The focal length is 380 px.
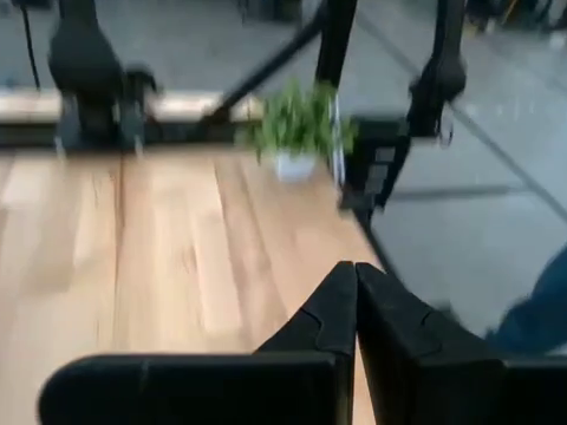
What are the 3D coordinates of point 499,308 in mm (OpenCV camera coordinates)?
(933, 417, 1561)

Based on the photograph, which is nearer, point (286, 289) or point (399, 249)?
point (286, 289)

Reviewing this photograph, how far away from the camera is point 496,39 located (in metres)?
4.554

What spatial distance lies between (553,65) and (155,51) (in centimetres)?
431.5

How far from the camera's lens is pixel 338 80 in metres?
0.637

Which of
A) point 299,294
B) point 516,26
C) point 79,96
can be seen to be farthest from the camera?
point 516,26

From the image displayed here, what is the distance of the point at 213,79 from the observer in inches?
108.25

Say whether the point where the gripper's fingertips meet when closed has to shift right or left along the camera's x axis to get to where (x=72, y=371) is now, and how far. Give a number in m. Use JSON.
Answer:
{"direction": "left", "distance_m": 0.040}

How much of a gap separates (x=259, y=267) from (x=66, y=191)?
0.957ft

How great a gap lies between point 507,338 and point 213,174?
825 millimetres

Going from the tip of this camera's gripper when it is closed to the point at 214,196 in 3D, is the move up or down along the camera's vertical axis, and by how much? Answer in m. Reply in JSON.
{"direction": "up", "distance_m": 0.044}

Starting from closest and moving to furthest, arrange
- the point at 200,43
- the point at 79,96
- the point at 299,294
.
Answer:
the point at 299,294 → the point at 79,96 → the point at 200,43

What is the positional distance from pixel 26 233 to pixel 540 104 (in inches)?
157.79

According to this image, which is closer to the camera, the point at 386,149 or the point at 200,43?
the point at 386,149

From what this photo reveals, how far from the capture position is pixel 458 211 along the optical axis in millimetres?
2013

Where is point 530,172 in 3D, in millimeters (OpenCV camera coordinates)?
(1652, -265, 2393)

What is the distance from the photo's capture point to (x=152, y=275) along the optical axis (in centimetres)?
47.3

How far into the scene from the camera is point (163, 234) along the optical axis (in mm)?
523

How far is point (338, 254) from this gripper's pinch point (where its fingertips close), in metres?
0.432

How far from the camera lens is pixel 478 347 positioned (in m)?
0.058

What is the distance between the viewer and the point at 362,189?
0.806 meters

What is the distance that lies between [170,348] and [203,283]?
0.288 ft

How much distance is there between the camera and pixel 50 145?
61.6cm

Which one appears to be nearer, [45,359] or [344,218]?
[45,359]

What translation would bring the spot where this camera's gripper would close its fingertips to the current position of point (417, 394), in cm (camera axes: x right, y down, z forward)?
(-0.1, 0.7, -5.3)

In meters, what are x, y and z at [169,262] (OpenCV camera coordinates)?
(-0.140, 0.062, 0.489)

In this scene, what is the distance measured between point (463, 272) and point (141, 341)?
1.624 meters
